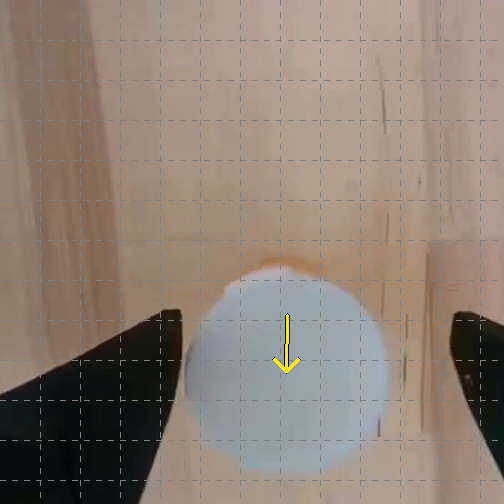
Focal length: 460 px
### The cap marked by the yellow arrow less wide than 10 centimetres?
yes

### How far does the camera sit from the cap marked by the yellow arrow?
The cap marked by the yellow arrow is at a depth of 9.4 centimetres.

